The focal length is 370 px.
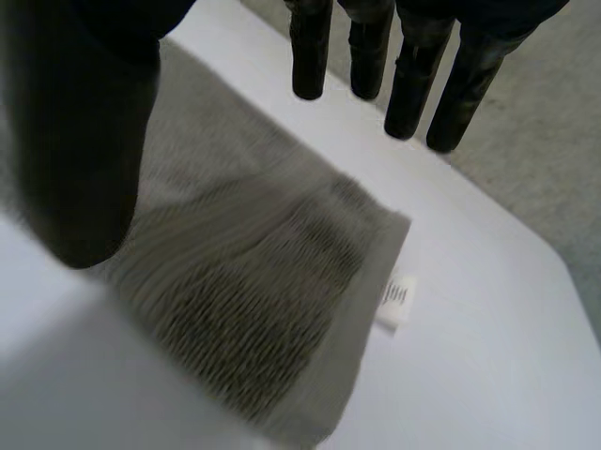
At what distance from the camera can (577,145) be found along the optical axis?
512 mm

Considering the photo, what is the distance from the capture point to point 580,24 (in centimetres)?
47.9

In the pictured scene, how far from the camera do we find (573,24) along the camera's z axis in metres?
0.48

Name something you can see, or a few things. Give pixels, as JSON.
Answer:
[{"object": "small white label", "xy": [396, 300]}]

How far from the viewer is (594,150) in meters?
0.51

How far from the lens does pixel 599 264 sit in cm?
53.7

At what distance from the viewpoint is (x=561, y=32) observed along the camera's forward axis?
0.49m

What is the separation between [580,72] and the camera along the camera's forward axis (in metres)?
0.49

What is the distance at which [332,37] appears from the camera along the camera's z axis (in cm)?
56.9
